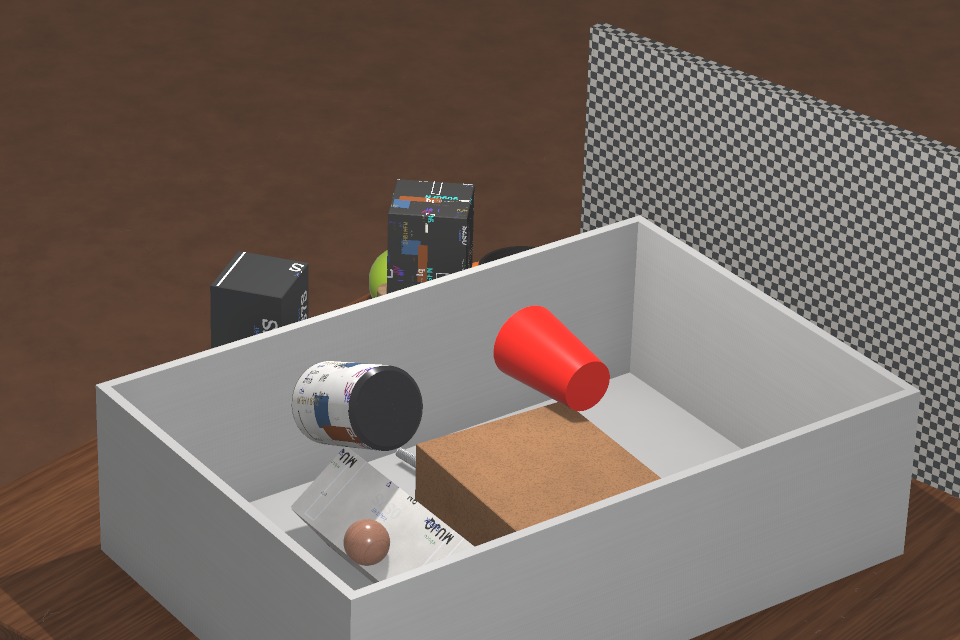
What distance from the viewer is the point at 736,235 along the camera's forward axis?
11.636ft

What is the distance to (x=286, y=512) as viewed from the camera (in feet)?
9.93

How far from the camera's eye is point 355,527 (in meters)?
2.82

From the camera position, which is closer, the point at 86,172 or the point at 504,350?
the point at 504,350

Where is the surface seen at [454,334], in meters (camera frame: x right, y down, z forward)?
(-0.024, 0.014, 3.104)

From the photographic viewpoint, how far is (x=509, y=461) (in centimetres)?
293.5

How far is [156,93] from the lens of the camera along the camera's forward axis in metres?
5.41

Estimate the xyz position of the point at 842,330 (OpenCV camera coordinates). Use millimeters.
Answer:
(382, 11, 3498)

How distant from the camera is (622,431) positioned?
316.7cm

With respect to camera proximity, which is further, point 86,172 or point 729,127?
point 86,172

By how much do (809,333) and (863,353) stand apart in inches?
19.37

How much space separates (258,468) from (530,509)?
295 millimetres

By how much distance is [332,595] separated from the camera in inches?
103.45

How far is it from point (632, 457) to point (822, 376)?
20.0 cm

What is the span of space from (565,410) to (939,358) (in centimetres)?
57.3

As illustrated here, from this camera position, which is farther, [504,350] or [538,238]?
[538,238]

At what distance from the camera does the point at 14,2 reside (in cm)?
571.4
